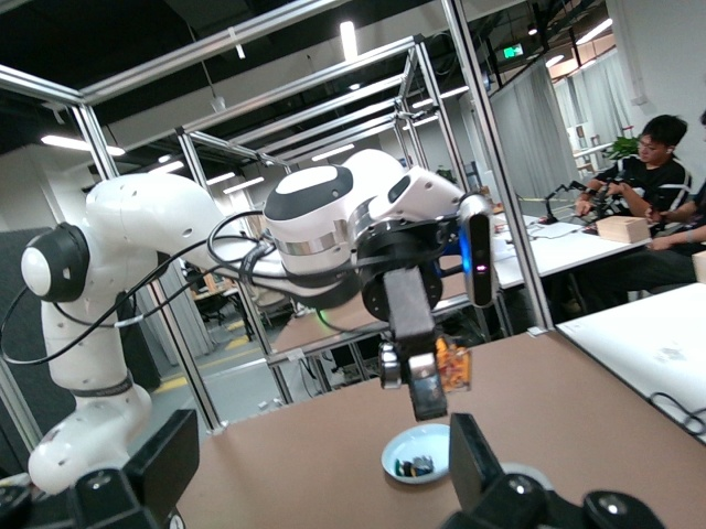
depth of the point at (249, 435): 51.3 inches.
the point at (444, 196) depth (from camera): 13.8 inches.
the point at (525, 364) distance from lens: 45.9 inches.
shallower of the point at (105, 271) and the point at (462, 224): The point at (462, 224).
